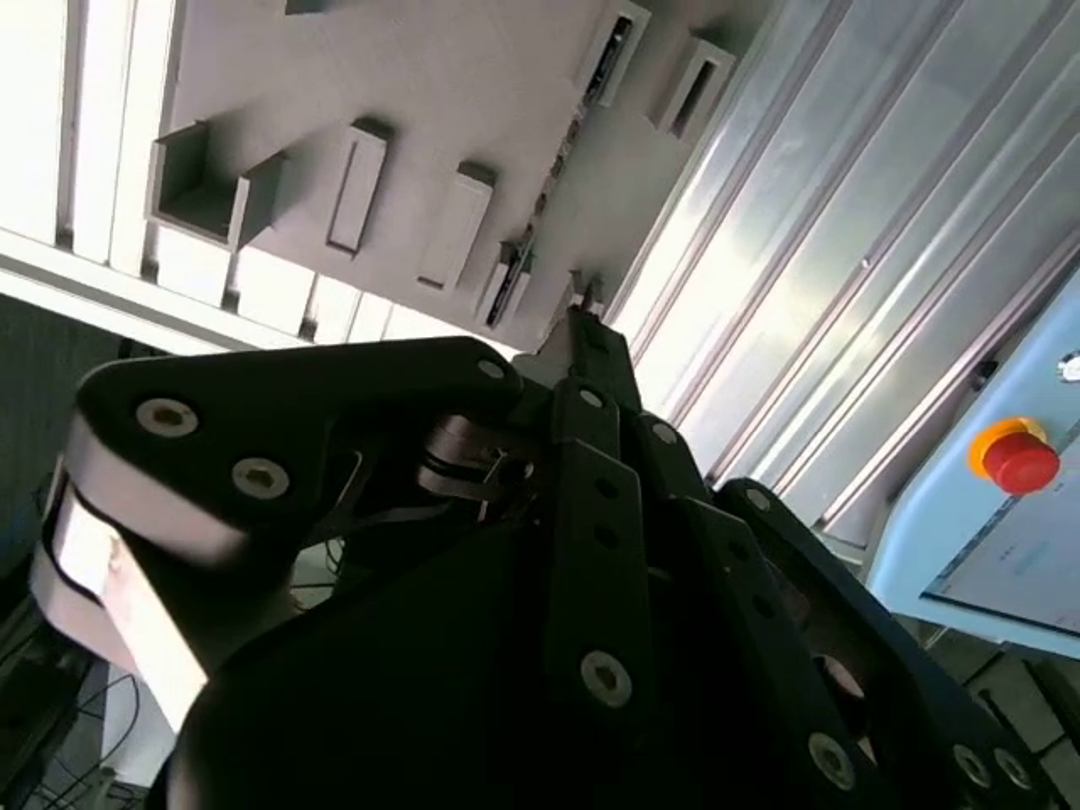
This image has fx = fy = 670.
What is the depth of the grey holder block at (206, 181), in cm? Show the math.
True span ≈ 5.0 cm
Opposite edges: (153, 161), (274, 207)
Span in the image = √((274 - 153)² + (207 - 161)²) = 129 px
Depth = focal length · true span / span in the image = 670 · 5.0 / 129 = 26.0 cm
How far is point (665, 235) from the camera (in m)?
0.311
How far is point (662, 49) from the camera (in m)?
0.265
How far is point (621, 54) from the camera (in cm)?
24.6
